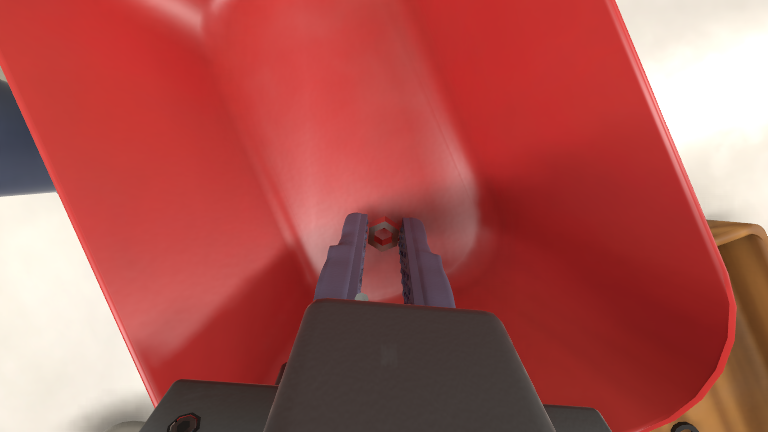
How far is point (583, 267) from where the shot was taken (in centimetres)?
13.3

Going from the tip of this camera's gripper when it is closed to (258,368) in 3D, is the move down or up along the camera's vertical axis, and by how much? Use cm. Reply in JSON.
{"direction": "down", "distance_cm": 6.7}

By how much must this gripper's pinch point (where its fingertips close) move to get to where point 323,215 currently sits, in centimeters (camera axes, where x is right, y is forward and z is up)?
(-3.7, 2.2, 0.8)

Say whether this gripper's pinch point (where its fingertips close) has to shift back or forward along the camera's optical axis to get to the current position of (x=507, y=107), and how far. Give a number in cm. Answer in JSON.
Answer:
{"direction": "back", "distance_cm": 2.9}

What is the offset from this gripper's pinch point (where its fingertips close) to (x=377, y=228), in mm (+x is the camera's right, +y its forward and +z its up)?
(-3, -7, 1)

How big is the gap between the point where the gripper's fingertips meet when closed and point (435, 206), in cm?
3.6

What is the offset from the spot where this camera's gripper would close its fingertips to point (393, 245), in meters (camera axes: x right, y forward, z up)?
(0.005, -0.003, -0.008)

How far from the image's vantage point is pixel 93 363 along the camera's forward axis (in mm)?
368

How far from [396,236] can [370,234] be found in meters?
0.014

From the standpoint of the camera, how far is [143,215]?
0.136m

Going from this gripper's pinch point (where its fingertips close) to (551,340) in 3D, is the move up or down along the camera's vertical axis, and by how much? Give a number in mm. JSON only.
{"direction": "down", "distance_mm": 46}

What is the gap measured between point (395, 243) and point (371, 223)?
16mm

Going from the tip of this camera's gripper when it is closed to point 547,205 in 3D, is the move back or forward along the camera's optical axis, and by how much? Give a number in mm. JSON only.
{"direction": "back", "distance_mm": 27}

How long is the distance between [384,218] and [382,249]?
1.7 centimetres

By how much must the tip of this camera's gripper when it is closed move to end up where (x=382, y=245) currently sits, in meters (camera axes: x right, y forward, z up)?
(-0.001, -0.003, -0.008)

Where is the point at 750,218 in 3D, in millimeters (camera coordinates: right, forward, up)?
(325, 277, -2)

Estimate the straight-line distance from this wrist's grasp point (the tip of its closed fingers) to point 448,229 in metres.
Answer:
0.040

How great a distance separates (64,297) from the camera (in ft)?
1.204

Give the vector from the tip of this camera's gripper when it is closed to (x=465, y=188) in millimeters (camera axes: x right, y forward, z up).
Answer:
(47, 11, 23)

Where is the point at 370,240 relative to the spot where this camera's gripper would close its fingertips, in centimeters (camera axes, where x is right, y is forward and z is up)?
(-0.7, -0.4, -0.6)
